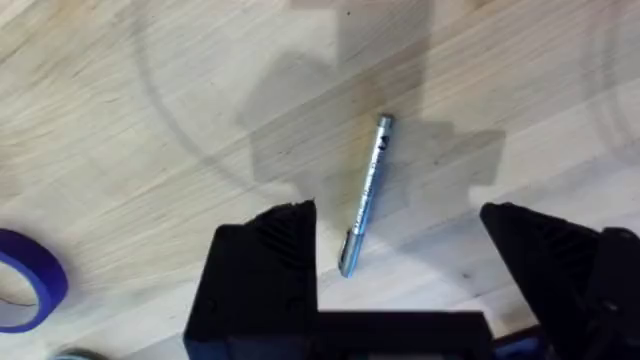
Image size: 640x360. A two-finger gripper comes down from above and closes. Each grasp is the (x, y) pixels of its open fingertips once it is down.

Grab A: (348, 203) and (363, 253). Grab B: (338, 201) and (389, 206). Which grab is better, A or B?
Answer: B

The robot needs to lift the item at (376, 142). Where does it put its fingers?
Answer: [[329, 202], [396, 212]]

